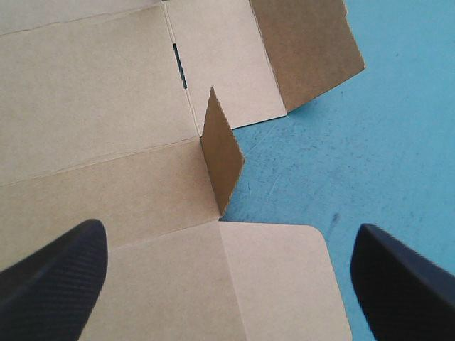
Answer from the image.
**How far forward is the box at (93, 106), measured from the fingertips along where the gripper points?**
285 mm.

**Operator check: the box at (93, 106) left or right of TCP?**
Left.

